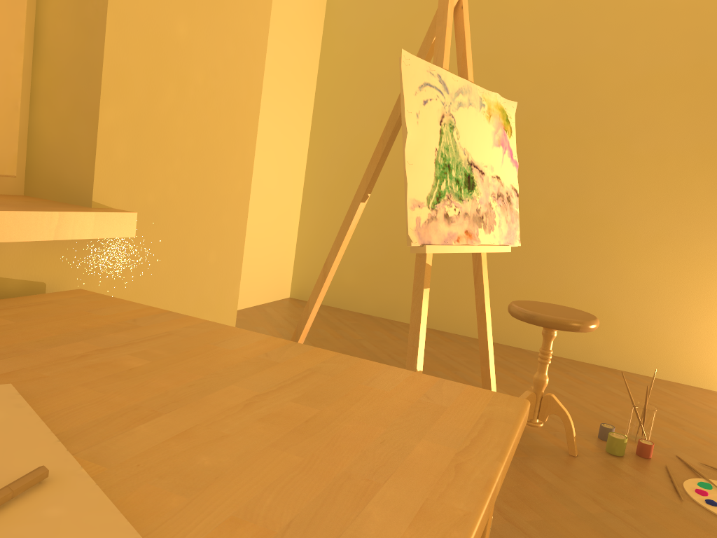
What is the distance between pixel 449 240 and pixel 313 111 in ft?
8.00

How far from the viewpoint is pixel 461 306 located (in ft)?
14.1

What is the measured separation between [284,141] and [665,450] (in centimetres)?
296

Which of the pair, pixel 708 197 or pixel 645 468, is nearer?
pixel 645 468

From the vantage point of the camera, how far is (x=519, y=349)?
163 inches

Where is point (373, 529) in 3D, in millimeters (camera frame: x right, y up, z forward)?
(10, -165, 395)

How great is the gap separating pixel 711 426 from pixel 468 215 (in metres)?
1.66

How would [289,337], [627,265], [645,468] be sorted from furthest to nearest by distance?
[627,265] → [289,337] → [645,468]

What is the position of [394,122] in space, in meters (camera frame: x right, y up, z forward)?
(0.17, 0.67, 2.86)

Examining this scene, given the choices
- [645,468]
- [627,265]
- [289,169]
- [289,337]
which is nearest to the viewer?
[645,468]

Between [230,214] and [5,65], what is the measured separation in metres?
0.51

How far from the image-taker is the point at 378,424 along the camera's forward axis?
57cm

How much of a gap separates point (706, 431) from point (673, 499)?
97 cm

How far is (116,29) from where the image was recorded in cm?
96

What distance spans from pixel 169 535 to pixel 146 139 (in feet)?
2.75

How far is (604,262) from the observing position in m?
3.93

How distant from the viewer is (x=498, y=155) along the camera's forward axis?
9.64 feet

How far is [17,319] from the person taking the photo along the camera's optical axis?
2.43ft

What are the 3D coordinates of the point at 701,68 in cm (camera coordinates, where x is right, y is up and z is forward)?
(201, 118, 365)

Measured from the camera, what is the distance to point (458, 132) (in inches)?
103

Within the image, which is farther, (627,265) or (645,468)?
(627,265)

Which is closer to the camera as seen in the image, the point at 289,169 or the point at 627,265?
the point at 627,265

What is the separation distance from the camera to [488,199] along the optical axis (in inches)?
111
